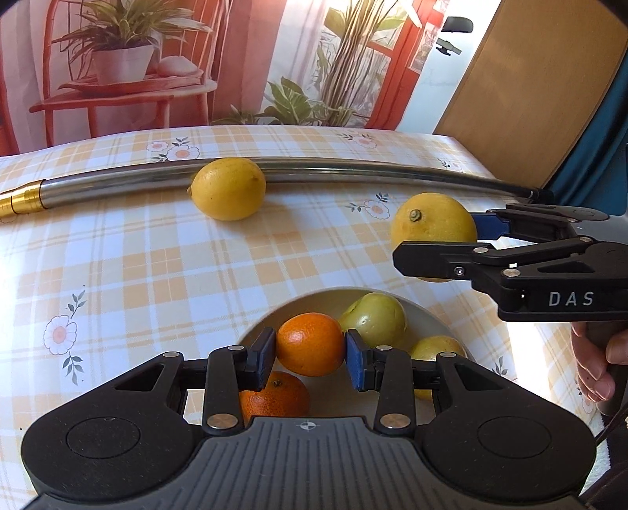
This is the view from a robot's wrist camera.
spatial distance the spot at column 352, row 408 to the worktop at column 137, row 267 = 19 cm
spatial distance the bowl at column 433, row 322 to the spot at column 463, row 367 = 13 cm
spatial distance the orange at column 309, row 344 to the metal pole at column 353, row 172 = 23 cm
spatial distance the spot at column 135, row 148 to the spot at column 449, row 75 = 108 cm
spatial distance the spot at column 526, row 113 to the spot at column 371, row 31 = 40 cm
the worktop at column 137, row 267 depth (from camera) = 20 cm
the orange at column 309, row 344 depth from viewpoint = 13 cm
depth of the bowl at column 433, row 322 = 21 cm
